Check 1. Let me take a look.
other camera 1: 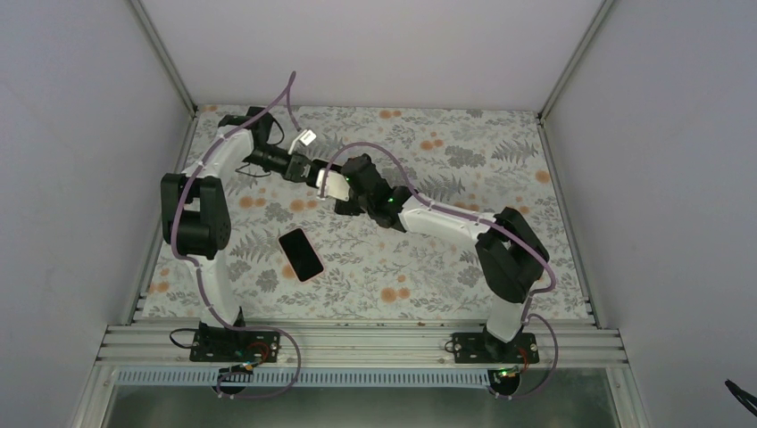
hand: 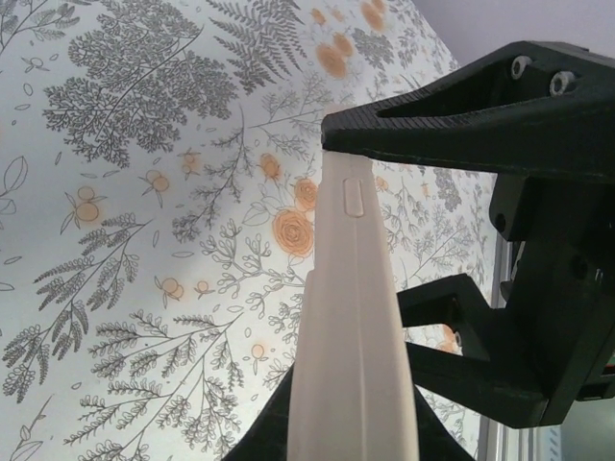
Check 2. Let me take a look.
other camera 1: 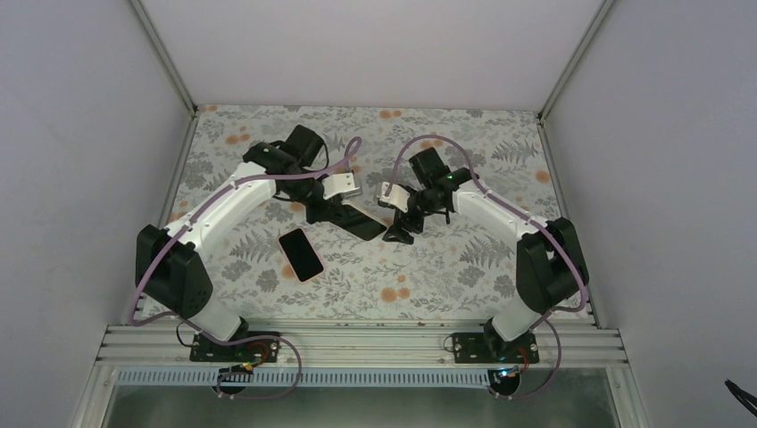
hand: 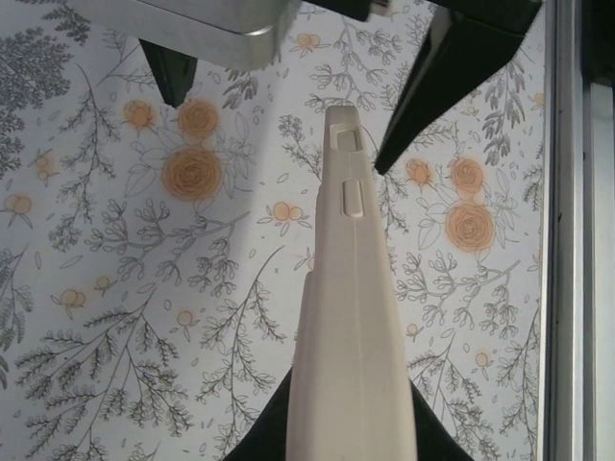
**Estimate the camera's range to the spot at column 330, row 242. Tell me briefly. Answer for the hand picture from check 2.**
Close to 83 millimetres.

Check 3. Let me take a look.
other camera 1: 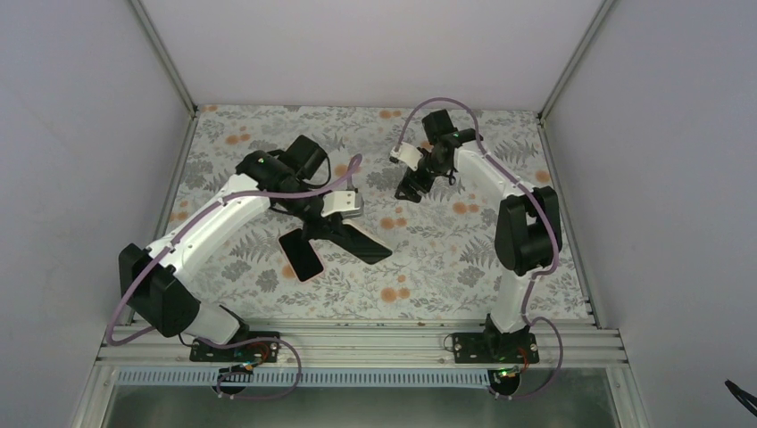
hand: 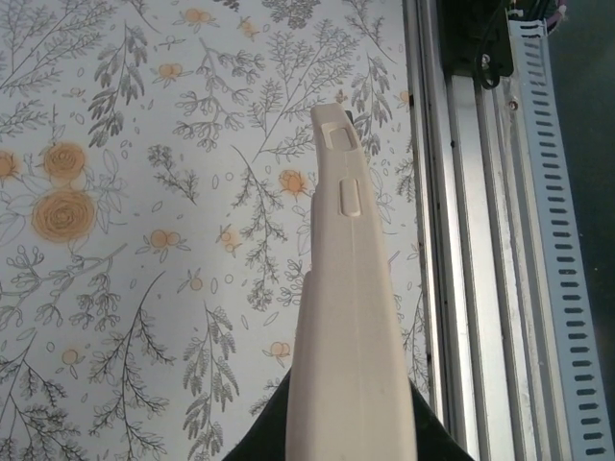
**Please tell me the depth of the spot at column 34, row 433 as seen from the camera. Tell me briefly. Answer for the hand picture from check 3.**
It's 266 millimetres away.

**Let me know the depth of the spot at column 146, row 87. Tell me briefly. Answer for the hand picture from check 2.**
Looks like 298 millimetres.

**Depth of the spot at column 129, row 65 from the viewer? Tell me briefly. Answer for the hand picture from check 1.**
I'd say 285 millimetres.

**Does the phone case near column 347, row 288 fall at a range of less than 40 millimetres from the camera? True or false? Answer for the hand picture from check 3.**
false

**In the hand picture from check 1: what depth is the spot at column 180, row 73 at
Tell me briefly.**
Its depth is about 309 millimetres.

